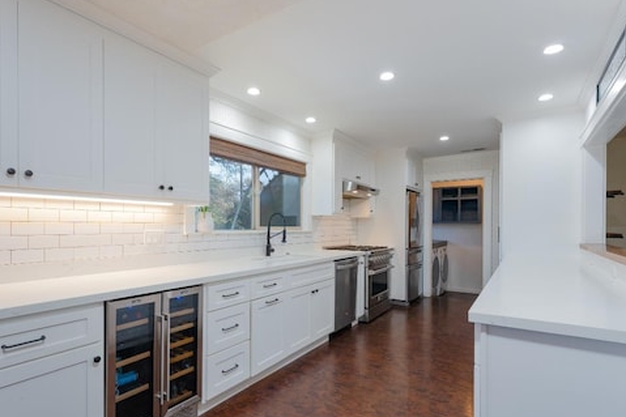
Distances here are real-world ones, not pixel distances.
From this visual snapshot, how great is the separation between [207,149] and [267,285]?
1131 millimetres

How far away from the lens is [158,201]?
2325mm

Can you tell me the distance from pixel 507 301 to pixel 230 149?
2.60m

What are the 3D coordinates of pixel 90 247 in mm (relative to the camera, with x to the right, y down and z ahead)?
(-1412, 251, 2090)

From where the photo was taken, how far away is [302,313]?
307 cm

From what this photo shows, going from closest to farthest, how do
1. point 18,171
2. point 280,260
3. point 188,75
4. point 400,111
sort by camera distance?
point 18,171
point 188,75
point 280,260
point 400,111

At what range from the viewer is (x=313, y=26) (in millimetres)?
2175

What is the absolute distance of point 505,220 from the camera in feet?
13.0

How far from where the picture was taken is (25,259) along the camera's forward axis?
1.79 metres

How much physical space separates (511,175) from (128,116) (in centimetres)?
379

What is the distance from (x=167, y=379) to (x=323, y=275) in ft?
6.12

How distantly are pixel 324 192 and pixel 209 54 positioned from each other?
7.38 ft

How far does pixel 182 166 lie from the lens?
238 cm

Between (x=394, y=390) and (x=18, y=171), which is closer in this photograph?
(x=18, y=171)

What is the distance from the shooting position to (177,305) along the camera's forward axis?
6.32ft

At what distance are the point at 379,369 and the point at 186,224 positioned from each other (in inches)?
79.7

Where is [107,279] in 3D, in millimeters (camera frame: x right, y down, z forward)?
(-1212, 418, 1937)

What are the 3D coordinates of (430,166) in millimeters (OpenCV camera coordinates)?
(2017, -704, 6188)

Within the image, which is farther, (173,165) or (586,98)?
(586,98)

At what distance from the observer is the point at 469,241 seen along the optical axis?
6.57 m

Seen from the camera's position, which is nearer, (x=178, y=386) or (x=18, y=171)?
(x=18, y=171)

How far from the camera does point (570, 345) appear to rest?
1.12 m

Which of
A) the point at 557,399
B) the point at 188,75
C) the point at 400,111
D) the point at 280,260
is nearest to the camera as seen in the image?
the point at 557,399
